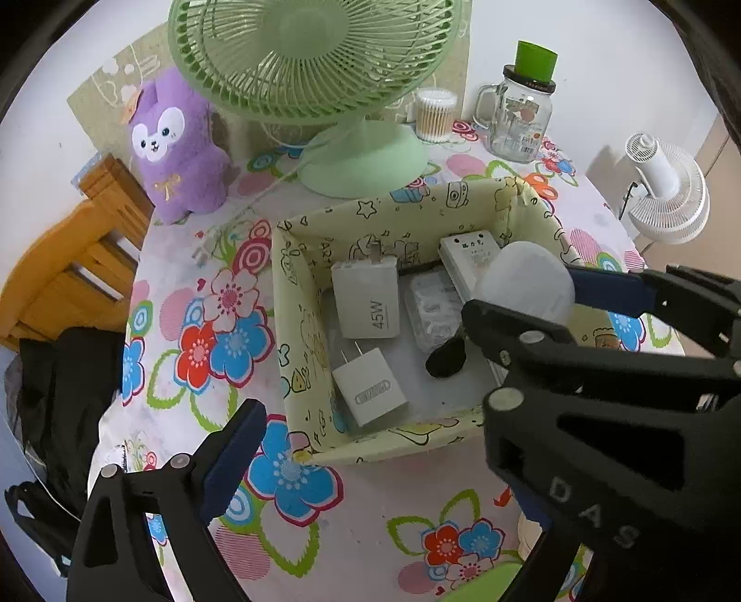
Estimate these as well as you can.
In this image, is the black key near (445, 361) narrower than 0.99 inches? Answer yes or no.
no
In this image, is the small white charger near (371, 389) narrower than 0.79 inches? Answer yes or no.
no
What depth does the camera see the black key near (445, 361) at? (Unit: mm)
212 millimeters
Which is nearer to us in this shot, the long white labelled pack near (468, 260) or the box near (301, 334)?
the box
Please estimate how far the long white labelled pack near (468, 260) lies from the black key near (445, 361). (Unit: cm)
7.9 centimeters
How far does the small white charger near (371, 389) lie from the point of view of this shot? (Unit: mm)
195 millimeters
